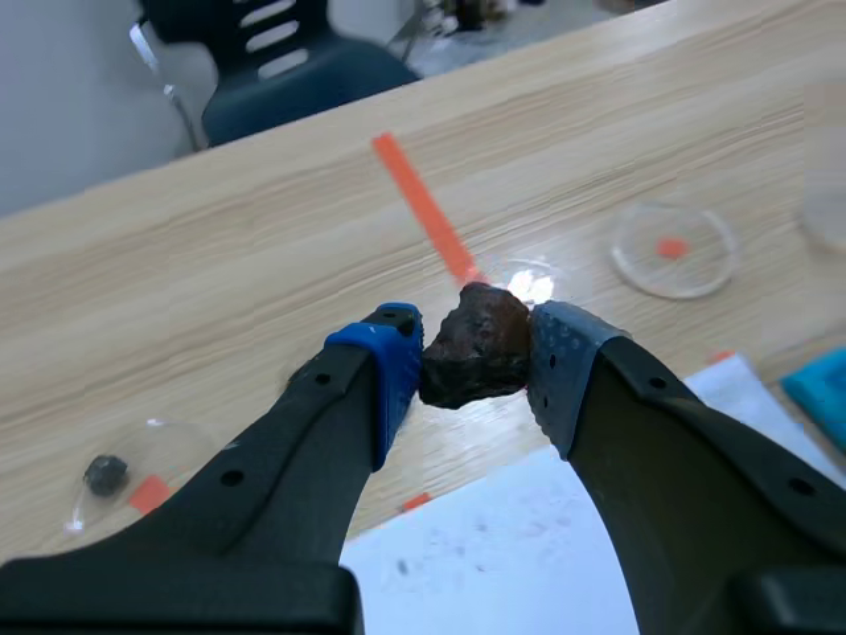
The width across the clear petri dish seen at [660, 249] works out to 4 inches.
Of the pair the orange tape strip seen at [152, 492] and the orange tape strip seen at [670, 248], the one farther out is the orange tape strip seen at [670, 248].
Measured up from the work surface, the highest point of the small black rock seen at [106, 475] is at 1 inch.
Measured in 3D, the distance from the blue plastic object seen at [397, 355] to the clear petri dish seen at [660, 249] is 13 inches.
